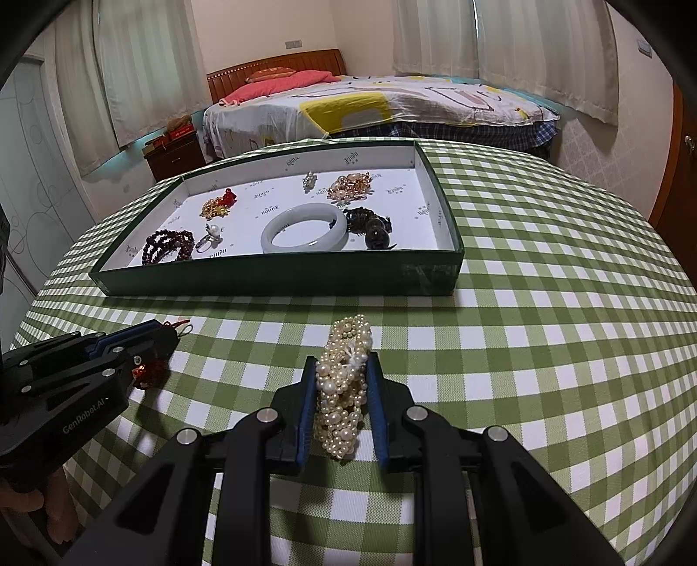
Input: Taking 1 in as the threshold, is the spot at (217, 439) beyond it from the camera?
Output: Yes
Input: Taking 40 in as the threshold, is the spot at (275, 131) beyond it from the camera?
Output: No
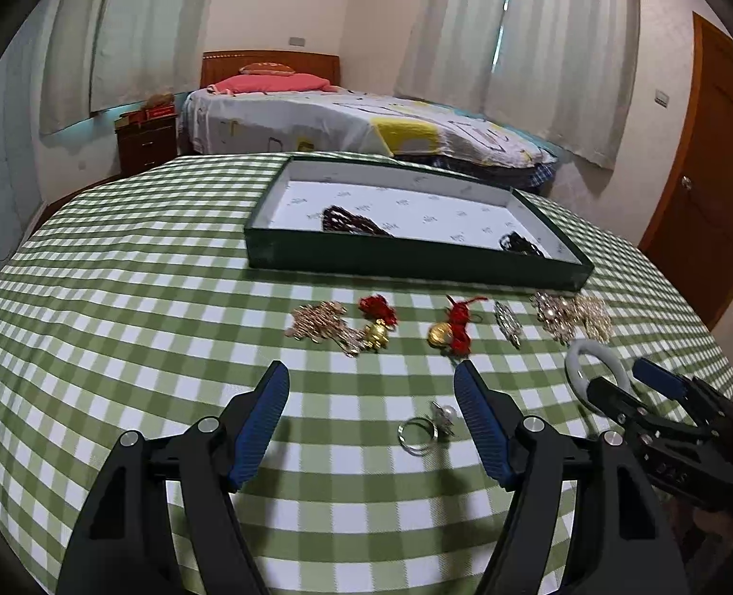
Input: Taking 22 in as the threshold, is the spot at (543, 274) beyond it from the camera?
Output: No
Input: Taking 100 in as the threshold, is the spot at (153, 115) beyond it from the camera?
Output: No
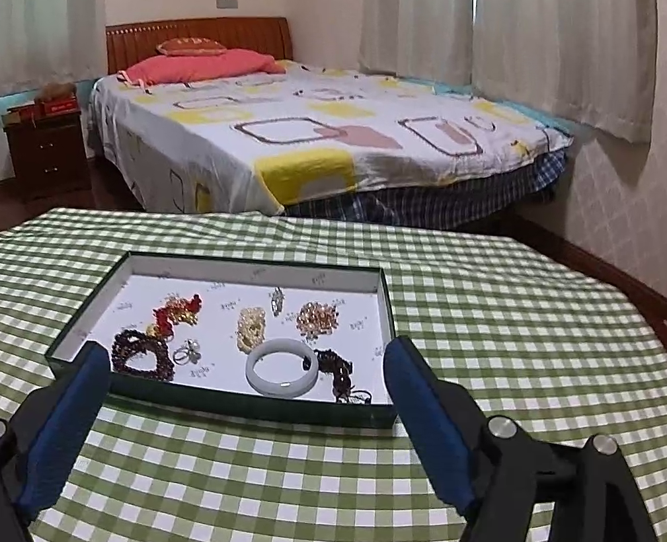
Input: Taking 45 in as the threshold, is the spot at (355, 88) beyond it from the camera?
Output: Yes
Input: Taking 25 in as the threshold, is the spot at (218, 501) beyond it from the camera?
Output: No
